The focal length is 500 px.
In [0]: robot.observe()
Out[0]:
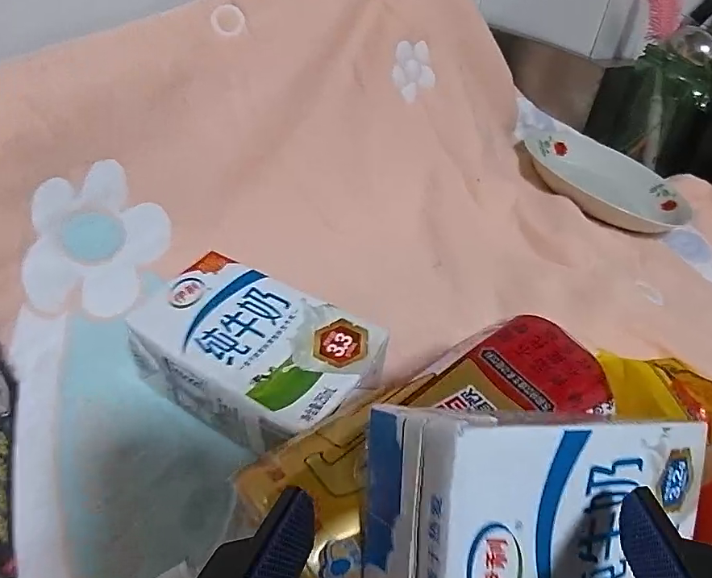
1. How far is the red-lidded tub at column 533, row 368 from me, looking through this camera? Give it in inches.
6.7
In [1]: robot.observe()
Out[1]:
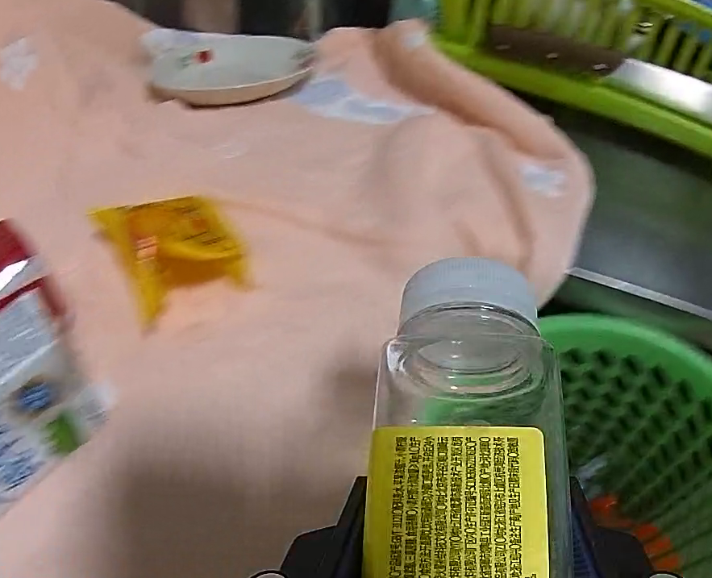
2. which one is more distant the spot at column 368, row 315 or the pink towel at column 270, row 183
pink towel at column 270, row 183
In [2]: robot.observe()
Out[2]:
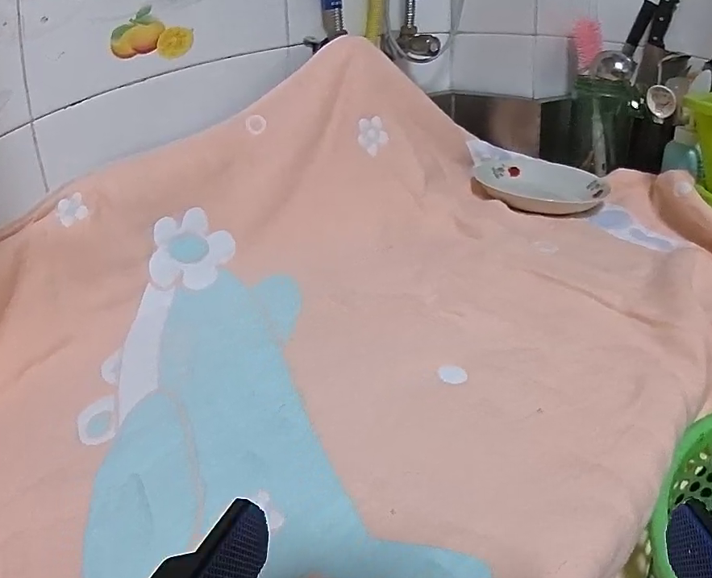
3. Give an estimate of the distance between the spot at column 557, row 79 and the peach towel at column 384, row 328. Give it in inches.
23.0
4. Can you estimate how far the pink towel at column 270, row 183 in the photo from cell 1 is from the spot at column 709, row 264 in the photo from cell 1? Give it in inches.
13.4
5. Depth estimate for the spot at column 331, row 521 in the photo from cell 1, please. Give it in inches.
7.3
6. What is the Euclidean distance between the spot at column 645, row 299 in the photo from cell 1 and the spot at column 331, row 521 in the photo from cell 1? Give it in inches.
9.9
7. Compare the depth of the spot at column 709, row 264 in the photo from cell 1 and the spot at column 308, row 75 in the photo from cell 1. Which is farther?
spot at column 308, row 75 in the photo from cell 1
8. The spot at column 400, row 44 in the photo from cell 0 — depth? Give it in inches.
13.3
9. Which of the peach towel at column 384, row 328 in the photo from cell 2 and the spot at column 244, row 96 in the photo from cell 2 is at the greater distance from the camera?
spot at column 244, row 96 in the photo from cell 2
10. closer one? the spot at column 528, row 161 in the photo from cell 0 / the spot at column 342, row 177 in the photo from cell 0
spot at column 342, row 177 in the photo from cell 0
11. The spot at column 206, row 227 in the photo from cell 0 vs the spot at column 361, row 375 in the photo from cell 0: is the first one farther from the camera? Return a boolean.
True
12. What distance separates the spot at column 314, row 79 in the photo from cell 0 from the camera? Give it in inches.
12.8
